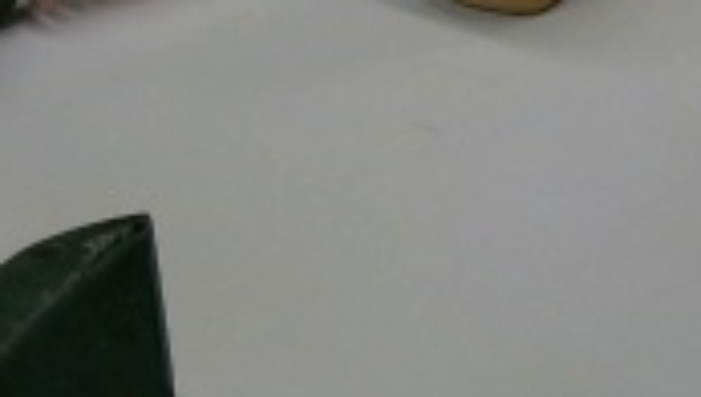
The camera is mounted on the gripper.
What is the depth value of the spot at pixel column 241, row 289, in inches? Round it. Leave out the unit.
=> 10
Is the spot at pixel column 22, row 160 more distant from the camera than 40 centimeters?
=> Nope
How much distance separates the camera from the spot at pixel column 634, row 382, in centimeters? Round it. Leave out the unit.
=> 18
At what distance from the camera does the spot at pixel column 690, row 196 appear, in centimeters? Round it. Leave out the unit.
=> 22
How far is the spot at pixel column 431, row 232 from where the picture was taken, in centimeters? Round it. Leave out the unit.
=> 24
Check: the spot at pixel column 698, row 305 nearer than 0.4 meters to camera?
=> Yep
